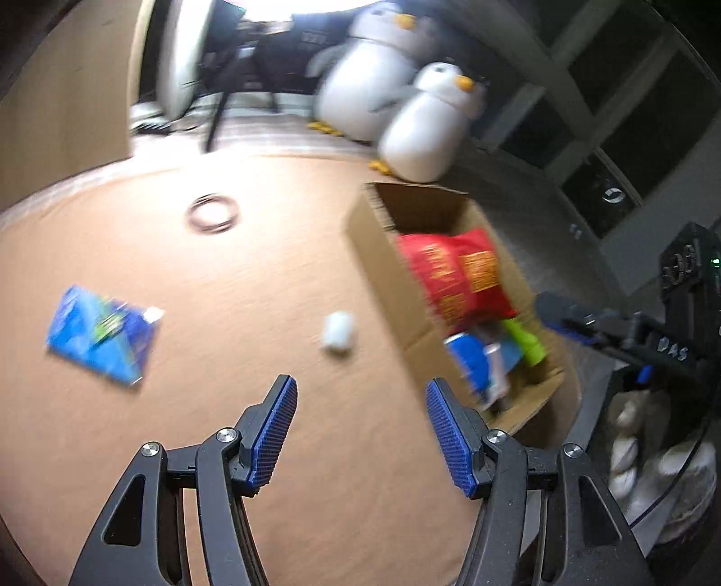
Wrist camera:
Tell me how far it is between the tan mat at (x=235, y=289) and pixel (x=184, y=464). [centimeters] Reply in plain English.
I'd say 17.8 cm.

how far is pixel (x=554, y=184) from pixel (x=260, y=216) in real life
[centimeters] Reply in plain English.
Straight line: 162.2 cm.

What depth does the camera see the tan mat at (x=235, y=289) at in centimeters? Reply in plain English.
Maybe 21.9 cm.

Does pixel (x=407, y=461) fall at a range of less than 9 cm from the camera?
Nope

Camera-wise, pixel (x=554, y=184) or pixel (x=146, y=424), which is closer? Reply in plain English.
pixel (x=146, y=424)

